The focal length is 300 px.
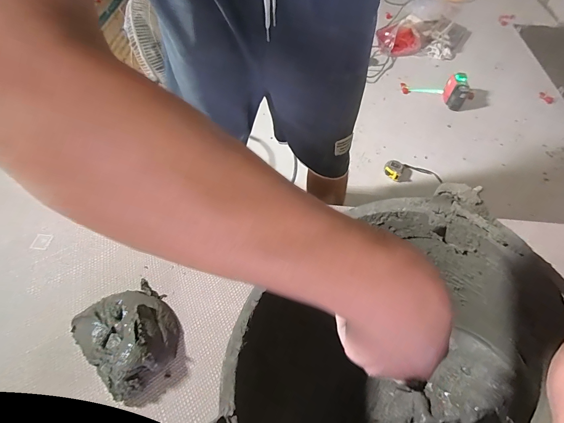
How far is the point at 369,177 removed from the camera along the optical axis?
1.144 m

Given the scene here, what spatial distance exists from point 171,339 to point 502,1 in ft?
9.077

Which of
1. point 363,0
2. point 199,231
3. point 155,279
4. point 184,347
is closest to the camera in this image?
point 199,231

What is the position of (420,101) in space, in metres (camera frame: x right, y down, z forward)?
(0.637, -0.505, 1.375)

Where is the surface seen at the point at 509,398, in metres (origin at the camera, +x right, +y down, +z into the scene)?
(0.277, 0.228, 0.366)

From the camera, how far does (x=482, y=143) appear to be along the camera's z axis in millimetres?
1237

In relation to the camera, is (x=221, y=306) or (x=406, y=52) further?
(x=406, y=52)

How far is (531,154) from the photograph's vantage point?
47.38 inches

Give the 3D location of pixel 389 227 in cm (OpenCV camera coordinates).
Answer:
(13.8, 2.0, 38.6)

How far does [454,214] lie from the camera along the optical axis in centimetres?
30.2

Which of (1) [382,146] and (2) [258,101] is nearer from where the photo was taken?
(2) [258,101]

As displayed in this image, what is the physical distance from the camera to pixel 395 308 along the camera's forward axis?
0.183 meters

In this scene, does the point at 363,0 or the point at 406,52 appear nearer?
the point at 363,0

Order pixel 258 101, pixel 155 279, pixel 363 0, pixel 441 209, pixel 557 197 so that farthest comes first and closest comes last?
pixel 557 197, pixel 258 101, pixel 155 279, pixel 363 0, pixel 441 209

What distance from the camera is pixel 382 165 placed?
45.98 inches

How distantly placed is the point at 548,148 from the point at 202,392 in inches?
59.61

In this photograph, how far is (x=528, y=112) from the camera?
1295 mm

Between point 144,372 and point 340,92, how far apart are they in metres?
0.588

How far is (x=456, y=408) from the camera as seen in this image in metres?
0.392

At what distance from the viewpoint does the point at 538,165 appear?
3.845ft

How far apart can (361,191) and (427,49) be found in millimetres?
978

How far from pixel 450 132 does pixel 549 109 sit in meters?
0.441

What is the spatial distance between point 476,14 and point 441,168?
167.4cm
